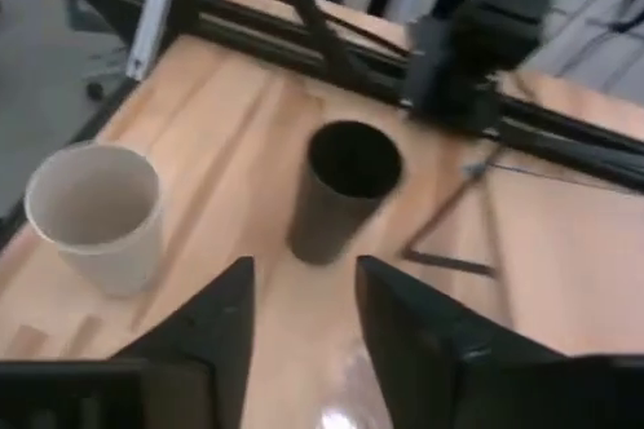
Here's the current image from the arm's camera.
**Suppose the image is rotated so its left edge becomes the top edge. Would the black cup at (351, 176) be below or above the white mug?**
Below

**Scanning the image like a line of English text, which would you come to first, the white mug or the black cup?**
The white mug

